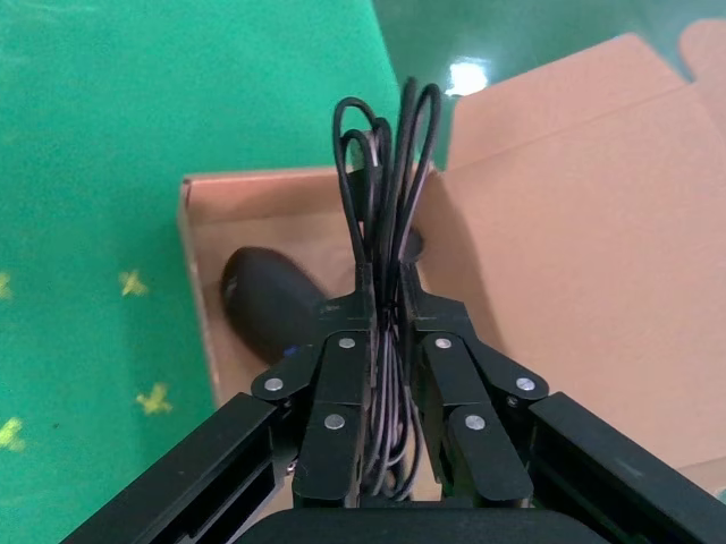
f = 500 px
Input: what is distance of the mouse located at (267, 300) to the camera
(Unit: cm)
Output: ~30.0 centimetres
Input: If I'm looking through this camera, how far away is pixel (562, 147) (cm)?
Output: ~35.6 centimetres
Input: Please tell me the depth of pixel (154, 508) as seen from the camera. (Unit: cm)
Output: ~7.1 centimetres
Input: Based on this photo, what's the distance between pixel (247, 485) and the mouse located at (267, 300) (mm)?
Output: ~217 millimetres
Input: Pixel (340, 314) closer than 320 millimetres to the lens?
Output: Yes
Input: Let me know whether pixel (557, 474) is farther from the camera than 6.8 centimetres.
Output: Yes
